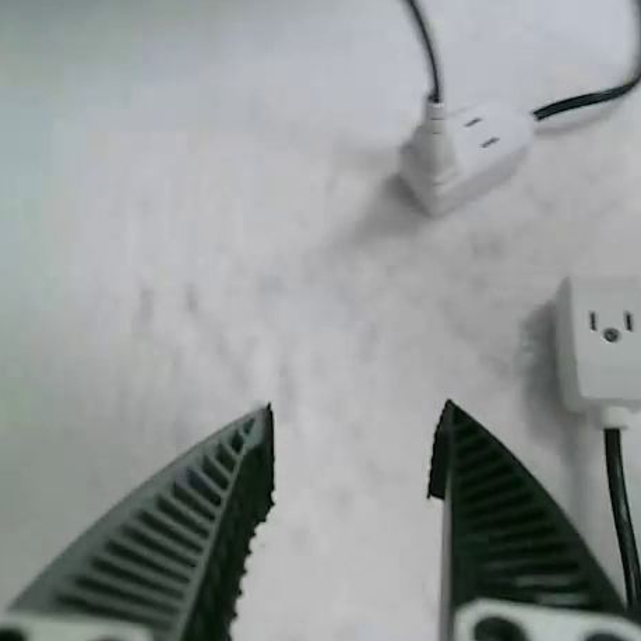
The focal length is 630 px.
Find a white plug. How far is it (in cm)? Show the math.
Location: (460, 152)
Opposite edges: (462, 203), (468, 107)
Apparent size = √((468 − 462)² + (203 − 107)²) = 96 px
Actual size ≈ 3.5 cm
Depth = focal length × actual size ÷ apparent size = 630 × 3.5 ÷ 96 = 23.0 cm
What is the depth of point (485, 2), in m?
0.26
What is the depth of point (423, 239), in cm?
23.7
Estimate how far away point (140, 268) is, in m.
0.25
